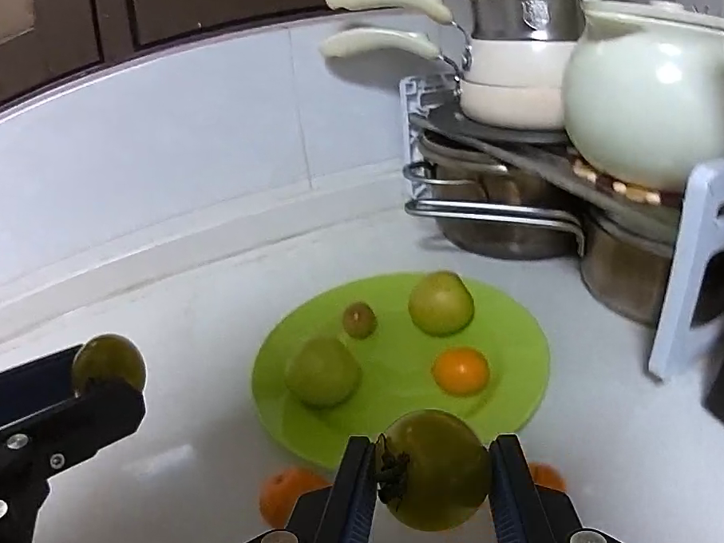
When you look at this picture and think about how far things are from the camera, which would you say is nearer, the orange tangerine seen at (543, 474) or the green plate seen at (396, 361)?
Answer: The orange tangerine
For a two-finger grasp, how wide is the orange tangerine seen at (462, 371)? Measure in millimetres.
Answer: 40mm
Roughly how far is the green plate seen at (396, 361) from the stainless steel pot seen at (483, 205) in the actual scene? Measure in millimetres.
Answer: 172mm
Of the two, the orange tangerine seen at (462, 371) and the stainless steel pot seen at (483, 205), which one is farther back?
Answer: The stainless steel pot
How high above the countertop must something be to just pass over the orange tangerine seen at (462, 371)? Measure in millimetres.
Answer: 33mm
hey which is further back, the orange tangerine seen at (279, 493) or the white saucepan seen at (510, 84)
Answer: The white saucepan
